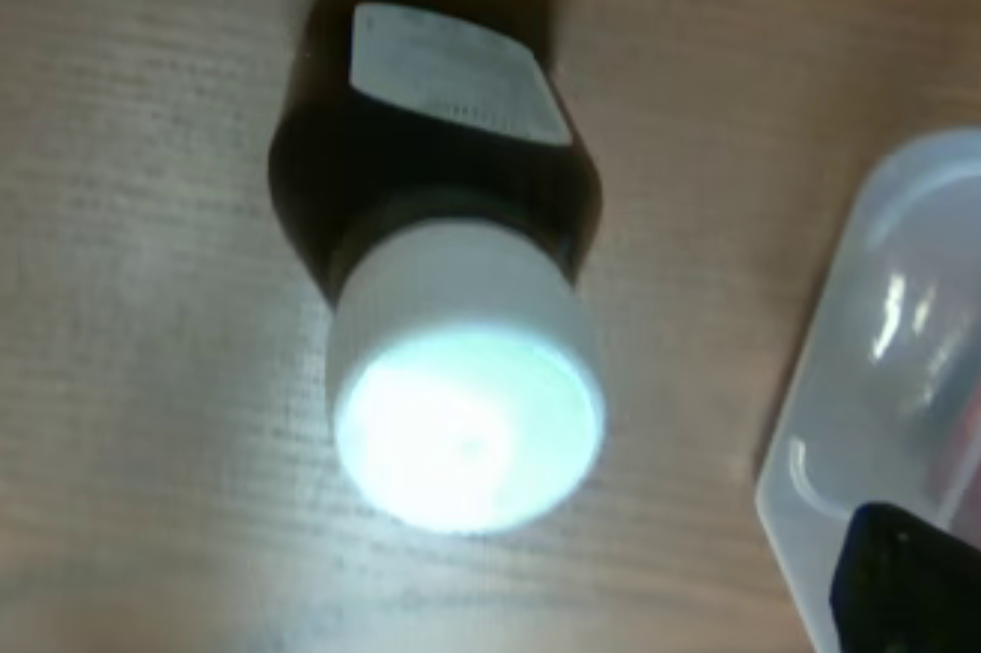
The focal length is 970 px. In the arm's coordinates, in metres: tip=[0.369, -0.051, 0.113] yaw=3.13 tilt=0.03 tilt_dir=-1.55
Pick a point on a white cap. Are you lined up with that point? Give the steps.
White cap: at (466, 389)
Going straight down, the gripper lands at: (341, 483)
Offset right in the picture ≈ 0.013 m
Offset up in the picture ≈ 0.012 m
Picture right, in the arm's axes = (cos(yaw), sin(yaw)) = (cos(3.13), sin(3.13)) = (-1.000, 0.012)
Picture up, in the arm's axes = (-sin(yaw), cos(yaw)) = (-0.012, -1.000)
Move = offset right × picture right + offset up × picture up = 0.013 × (-1.000, 0.012) + 0.012 × (-0.012, -1.000) = (-0.013, -0.012) m
New position = tip + move = (0.369, -0.051) + (-0.013, -0.012) = (0.356, -0.063) m
Length of the move = √((-0.013)² + (-0.012)²) = 0.018 m
Lined up (within 0.02 m)? 0.018 < 0.02, so yes
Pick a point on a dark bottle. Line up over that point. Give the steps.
Dark bottle: at (433, 171)
Going straight down, the gripper lands at: (341, 483)
Offset right in the picture ≈ 0.012 m
Offset up in the picture ≈ 0.023 m
Picture right, in the arm's axes = (cos(yaw), sin(yaw)) = (cos(3.13), sin(3.13)) = (-1.000, 0.012)
Picture up, in the arm's axes = (-sin(yaw), cos(yaw)) = (-0.012, -1.000)
Move = offset right × picture right + offset up × picture up = 0.012 × (-1.000, 0.012) + 0.023 × (-0.012, -1.000) = (-0.012, -0.023) m
New position = tip + move = (0.369, -0.051) + (-0.012, -0.023) = (0.357, -0.074) m
Length of the move = √((-0.012)² + (-0.023)²) = 0.026 m
Lined up before moving (within 0.02 m)? 0.026 ≥ 0.02, so no
